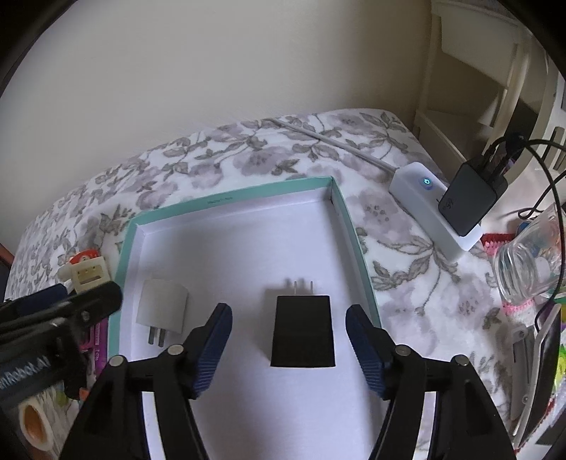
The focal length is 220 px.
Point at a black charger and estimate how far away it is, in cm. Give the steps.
Position in the image: (303, 331)
Edges: (273, 331), (333, 331)
Size in the image = 333 - 273 = 60 px
Actual size ~ 3.9 cm
Depth = focal length * actual size / size in the image = 220 * 3.9 / 60 = 14.3 cm
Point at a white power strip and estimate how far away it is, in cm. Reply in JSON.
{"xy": [433, 212], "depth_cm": 17.5}
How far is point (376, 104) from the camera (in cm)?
33.4
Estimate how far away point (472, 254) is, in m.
0.176
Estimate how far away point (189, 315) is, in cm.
17.5
